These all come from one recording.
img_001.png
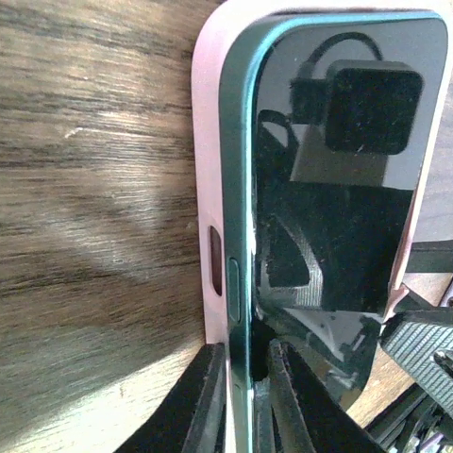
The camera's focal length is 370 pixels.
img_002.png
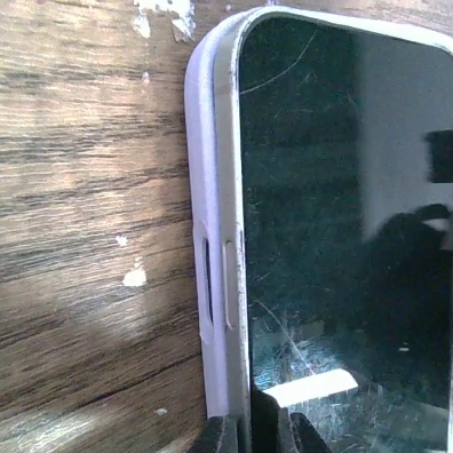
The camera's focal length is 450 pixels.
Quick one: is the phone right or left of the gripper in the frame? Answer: right
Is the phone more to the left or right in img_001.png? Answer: right
